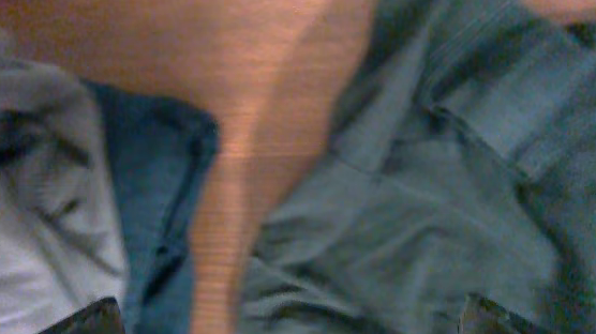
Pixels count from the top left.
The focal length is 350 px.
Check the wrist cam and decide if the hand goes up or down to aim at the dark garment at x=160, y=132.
up

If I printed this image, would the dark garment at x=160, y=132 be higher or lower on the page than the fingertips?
higher

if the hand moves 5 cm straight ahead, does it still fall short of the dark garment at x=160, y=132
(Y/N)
Y

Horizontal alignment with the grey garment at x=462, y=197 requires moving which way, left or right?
right

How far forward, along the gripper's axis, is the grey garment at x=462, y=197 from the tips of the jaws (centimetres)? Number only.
10.5

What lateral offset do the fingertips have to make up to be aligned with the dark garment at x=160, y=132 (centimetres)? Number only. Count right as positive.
-7.2

